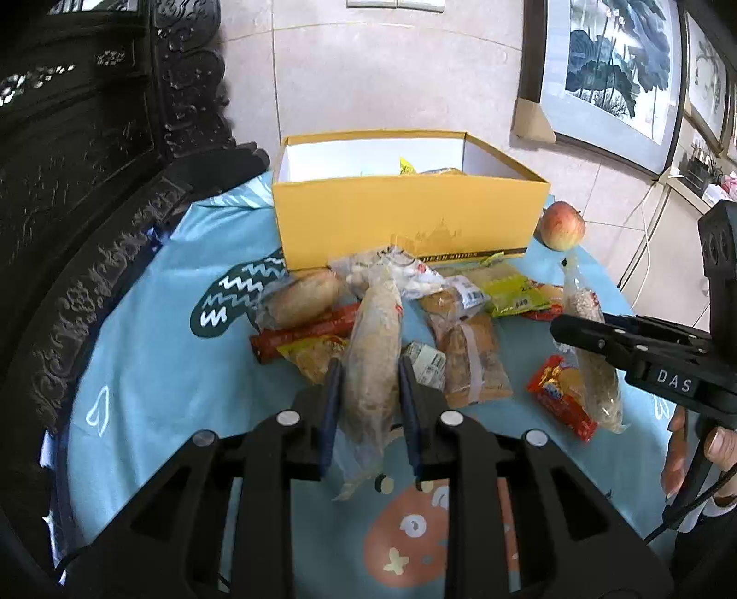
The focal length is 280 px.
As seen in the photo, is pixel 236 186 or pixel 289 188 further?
pixel 236 186

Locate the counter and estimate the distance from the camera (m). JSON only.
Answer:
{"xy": [152, 295], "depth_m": 0.293}

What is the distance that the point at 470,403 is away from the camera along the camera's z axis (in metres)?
0.207

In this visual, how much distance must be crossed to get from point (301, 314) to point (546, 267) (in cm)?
33.5

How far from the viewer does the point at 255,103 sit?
40.5cm

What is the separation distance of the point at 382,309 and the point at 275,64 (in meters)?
0.493

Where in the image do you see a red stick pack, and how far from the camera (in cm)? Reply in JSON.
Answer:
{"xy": [307, 334], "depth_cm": 25.1}

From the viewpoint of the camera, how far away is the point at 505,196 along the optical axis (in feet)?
0.924

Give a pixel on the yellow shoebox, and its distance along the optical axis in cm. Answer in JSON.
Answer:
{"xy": [406, 221], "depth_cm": 28.7}

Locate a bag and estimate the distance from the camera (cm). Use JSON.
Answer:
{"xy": [302, 300], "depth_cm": 23.9}

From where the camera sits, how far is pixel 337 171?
1.480 ft

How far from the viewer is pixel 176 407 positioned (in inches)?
7.86

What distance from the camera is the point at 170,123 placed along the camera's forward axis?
33.0cm

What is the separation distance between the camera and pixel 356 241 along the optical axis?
0.294m

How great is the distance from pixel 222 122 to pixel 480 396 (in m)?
0.511

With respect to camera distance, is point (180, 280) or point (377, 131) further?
point (377, 131)

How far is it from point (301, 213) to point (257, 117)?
13.12 inches

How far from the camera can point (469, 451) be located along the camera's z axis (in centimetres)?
6.0

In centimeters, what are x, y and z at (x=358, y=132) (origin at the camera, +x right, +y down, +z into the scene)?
(-1.5, -26.2, 40.8)

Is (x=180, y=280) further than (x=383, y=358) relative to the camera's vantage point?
Yes

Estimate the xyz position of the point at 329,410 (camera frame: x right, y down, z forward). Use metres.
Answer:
(-0.012, 0.037, 0.085)
